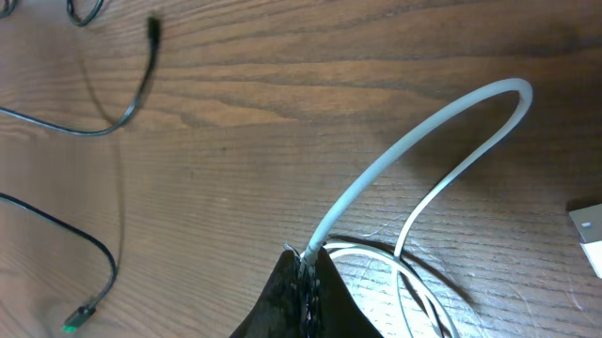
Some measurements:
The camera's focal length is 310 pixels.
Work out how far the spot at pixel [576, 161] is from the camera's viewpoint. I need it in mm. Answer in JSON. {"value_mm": 120}
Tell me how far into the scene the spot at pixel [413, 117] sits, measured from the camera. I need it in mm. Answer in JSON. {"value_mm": 152}
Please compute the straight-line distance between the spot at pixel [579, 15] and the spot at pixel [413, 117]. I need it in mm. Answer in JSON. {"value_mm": 72}
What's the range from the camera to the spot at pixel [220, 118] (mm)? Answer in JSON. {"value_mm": 220}
